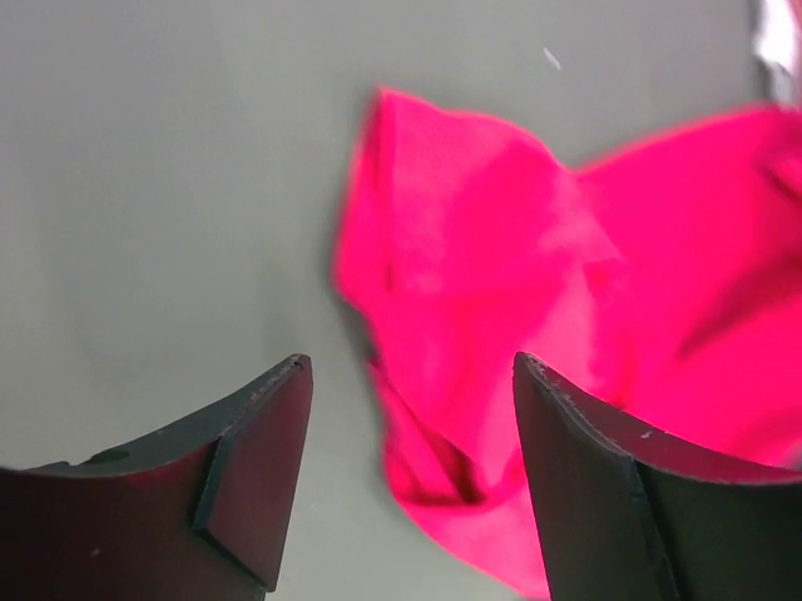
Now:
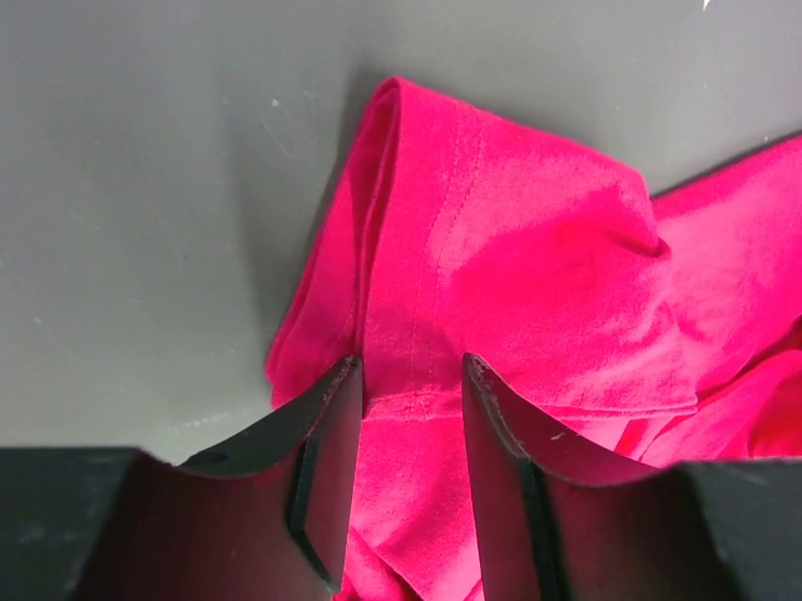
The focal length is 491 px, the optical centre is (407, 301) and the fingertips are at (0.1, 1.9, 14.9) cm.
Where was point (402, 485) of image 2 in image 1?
[433, 356]
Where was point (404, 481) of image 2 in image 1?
[433, 353]
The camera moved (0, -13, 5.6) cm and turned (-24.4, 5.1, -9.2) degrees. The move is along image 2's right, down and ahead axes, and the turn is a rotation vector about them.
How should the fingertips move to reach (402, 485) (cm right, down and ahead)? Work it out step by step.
Match in image 1: (433, 356)
Lens distortion: small
Corrected for the turn = (433, 356) rotated by (24.4, -5.1, 9.2) degrees = (397, 142)
Disparity in y = 142 - 485 = -343 px
Pixels from centre = 142 - 301 = -159 px
Depth = (focal length * move down - pixels from centre * move ahead) / disparity = (491 * (-13) - (-159) * 5.6) / (-343) = (-6383 - (-890.4)) / (-343) = -5492.6 / (-343) = 16.0 cm
Right of the camera = (x - centre x) * depth / focal length = (402 - 407) * 16.0 / 491 = -0.2 cm
Down from the camera = (y - centre y) * depth / focal length = (485 - 301) * 16.0 / 491 = 6.0 cm
From the fingertips = (right, down, depth) - fingertips = (-0.2, 6.0, 16.0) - (0.1, 1.9, 14.9) = (-0.3, 4.1, 1.1) cm
Between the fingers? no
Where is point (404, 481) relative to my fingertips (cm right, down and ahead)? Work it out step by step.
Match in image 1: (433, 353)
Lens distortion: small
Corrected for the turn = (433, 353) rotated by (24.4, -5.1, 9.2) degrees = (397, 139)
Disparity in y = 139 - 481 = -342 px
Pixels from centre = 139 - 301 = -162 px
Depth = (focal length * move down - pixels from centre * move ahead) / disparity = (491 * (-13) - (-162) * 5.6) / (-342) = (-6383 - (-907.2)) / (-342) = -5475.8 / (-342) = 16.0 cm
Right of the camera = (x - centre x) * depth / focal length = (404 - 407) * 16.0 / 491 = -0.1 cm
Down from the camera = (y - centre y) * depth / focal length = (481 - 301) * 16.0 / 491 = 5.9 cm
From the fingertips = (right, down, depth) - fingertips = (-0.1, 5.9, 16.0) - (0.1, 1.9, 14.9) = (-0.2, 4.0, 1.1) cm
Between the fingers? no
